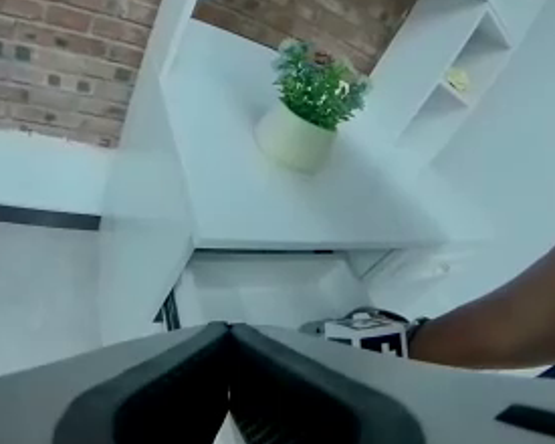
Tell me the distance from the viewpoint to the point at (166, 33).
Seen from the camera, the point at (166, 33) lies at a depth of 47.4 cm.

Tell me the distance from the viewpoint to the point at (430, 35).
Seen from the camera, the point at (430, 35) lies at a depth of 77.8 cm.

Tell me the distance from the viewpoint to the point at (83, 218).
Seen from the camera, the point at (83, 218) lies at a depth of 96.6 cm.

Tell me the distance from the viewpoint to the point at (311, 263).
Seen from the camera, the point at (311, 263) lies at a depth of 57.0 cm.

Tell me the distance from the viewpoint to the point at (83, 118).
Seen from the camera, the point at (83, 118) lies at a depth of 74.4 cm.

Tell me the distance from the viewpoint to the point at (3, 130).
Seen from the camera, the point at (3, 130) lies at a depth of 64.6 cm.

